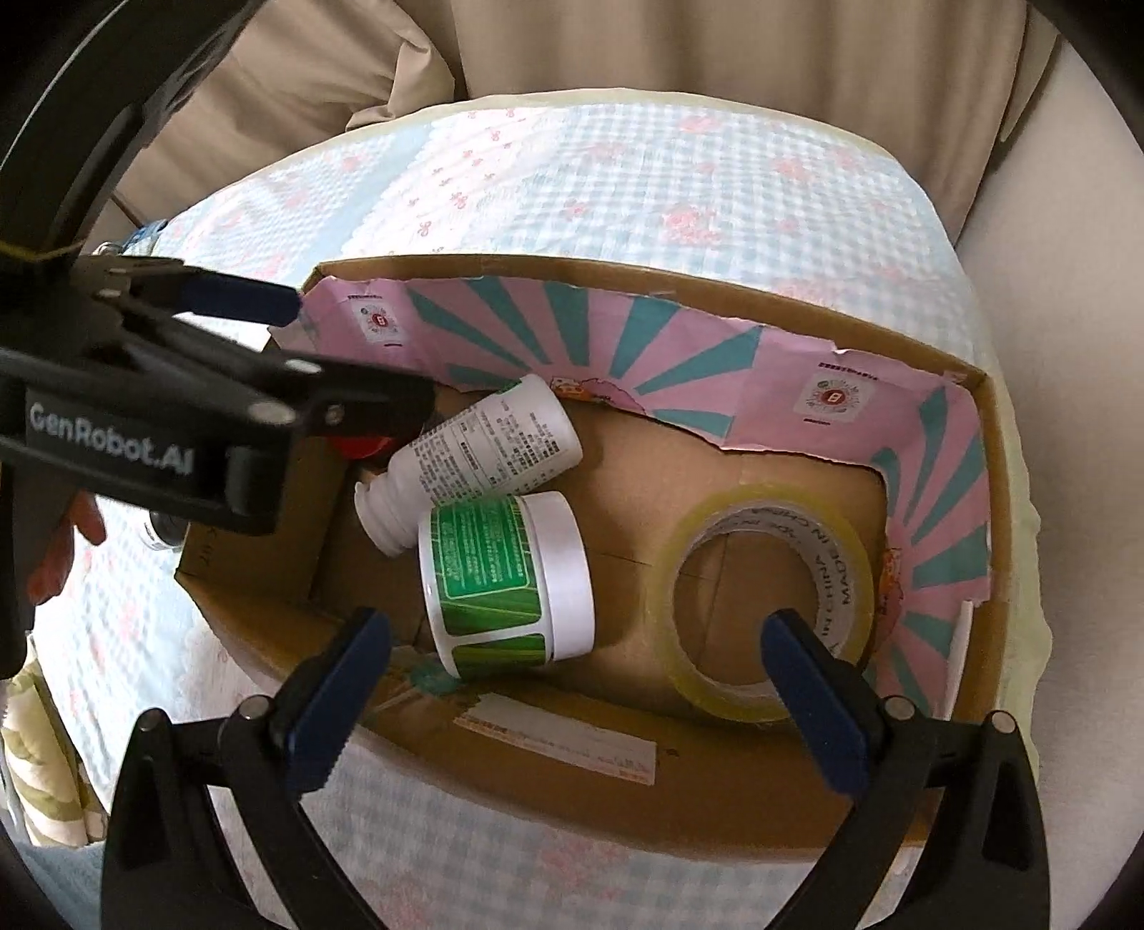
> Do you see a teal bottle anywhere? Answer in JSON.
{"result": false}
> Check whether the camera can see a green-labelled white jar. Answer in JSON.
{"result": true}
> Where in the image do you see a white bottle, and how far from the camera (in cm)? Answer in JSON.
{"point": [479, 450], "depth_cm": 17.6}
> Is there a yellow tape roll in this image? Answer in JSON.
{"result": true}
